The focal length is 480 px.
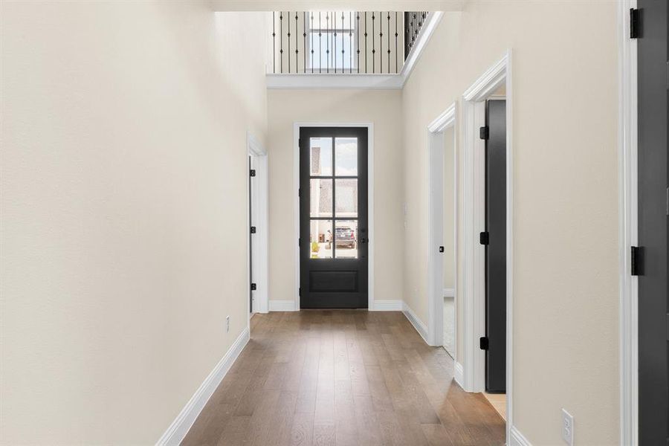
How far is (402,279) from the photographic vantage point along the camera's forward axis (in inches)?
241

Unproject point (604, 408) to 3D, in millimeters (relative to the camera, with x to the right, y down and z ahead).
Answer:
(950, 652, 1681)

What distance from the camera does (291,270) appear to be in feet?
20.1

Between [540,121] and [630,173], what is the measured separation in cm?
69

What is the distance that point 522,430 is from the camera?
236 centimetres

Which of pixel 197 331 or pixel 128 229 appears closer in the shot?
pixel 128 229

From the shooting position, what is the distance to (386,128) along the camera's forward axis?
612 centimetres

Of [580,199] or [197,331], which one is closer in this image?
[580,199]

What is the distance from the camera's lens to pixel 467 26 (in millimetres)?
3205

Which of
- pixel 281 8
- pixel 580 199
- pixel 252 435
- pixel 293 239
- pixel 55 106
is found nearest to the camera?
pixel 55 106

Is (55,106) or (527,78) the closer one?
(55,106)

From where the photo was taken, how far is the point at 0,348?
119 cm

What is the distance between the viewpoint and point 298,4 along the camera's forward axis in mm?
3207

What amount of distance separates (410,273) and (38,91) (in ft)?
15.3

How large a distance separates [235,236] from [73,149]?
2.64 meters

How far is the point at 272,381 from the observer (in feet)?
11.5

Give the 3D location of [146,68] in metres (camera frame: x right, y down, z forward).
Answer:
(-0.84, -0.69, 2.14)

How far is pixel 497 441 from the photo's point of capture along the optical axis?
256cm

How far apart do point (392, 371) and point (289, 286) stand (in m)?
2.62

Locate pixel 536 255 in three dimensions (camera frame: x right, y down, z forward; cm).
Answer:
(93, 15, 221)

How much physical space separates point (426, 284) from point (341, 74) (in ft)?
9.58

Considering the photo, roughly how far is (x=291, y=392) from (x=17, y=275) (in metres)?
2.35

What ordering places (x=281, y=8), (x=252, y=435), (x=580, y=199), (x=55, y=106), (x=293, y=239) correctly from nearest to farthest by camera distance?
(x=55, y=106) < (x=580, y=199) < (x=252, y=435) < (x=281, y=8) < (x=293, y=239)
